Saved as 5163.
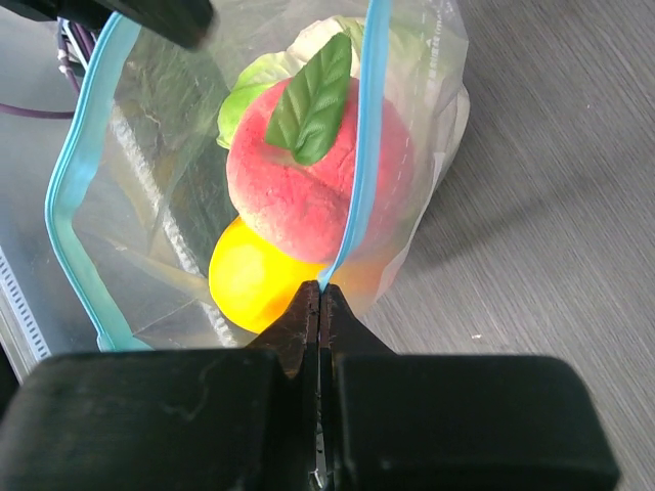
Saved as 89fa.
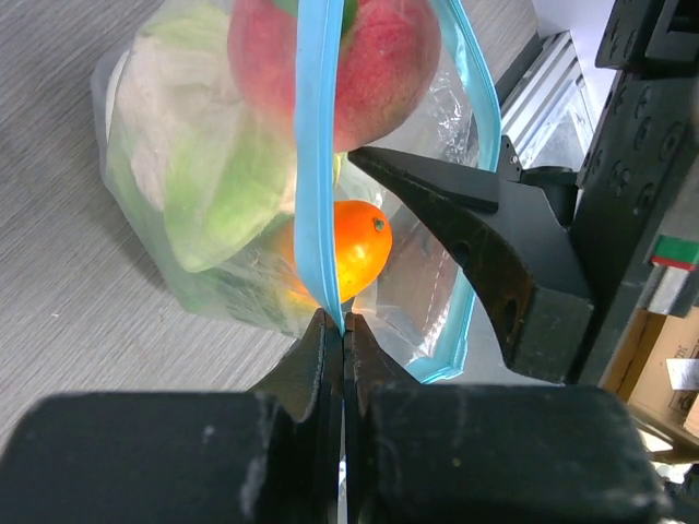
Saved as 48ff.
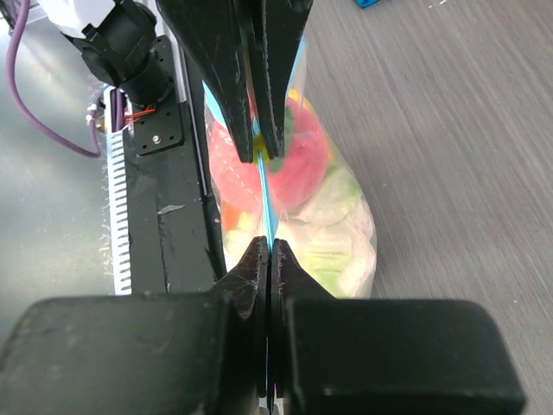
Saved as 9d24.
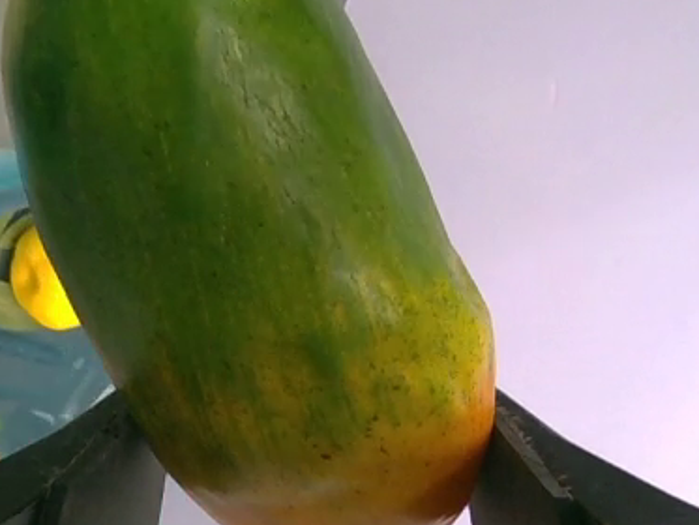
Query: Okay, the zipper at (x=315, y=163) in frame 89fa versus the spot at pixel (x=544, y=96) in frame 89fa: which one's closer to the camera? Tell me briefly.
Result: The zipper at (x=315, y=163) in frame 89fa, I think.
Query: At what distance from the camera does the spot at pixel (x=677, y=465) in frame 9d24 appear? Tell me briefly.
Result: That's 23.3 in.
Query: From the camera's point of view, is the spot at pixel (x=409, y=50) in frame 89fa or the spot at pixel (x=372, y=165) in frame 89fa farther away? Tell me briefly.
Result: The spot at pixel (x=372, y=165) in frame 89fa is farther.
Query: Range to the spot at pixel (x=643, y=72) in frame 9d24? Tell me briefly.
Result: I'd estimate 22.2 in.
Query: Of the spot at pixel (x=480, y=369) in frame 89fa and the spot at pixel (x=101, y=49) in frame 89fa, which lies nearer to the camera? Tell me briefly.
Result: Closer: the spot at pixel (x=101, y=49) in frame 89fa
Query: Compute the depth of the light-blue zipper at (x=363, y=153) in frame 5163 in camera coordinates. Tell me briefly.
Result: Roughly 4.7 in.
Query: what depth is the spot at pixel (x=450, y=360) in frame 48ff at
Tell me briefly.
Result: Depth: 1.2 in.
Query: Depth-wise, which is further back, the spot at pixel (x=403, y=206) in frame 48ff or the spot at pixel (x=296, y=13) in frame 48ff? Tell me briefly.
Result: The spot at pixel (x=403, y=206) in frame 48ff is farther.
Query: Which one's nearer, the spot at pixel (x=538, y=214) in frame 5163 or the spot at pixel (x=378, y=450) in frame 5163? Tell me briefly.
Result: The spot at pixel (x=378, y=450) in frame 5163.
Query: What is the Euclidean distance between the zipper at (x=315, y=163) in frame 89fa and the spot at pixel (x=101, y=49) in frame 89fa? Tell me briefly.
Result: About 10.5 in, straight-line.
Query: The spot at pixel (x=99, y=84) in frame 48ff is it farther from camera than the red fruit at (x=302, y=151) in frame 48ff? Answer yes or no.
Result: Yes
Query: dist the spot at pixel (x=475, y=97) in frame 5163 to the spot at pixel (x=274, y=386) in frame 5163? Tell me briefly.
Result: The distance is about 12.9 in.
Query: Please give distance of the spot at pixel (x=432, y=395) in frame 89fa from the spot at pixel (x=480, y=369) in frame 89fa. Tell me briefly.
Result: Around 24.3 in, point to point.
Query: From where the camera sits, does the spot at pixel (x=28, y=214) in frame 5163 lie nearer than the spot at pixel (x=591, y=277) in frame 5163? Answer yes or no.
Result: No
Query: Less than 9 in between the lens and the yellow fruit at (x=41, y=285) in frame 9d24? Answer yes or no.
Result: No
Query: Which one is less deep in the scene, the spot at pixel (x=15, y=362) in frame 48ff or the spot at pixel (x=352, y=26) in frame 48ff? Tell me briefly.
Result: The spot at pixel (x=15, y=362) in frame 48ff, I think.
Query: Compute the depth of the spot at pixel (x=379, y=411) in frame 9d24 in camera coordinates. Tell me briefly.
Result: That's 3.9 in.
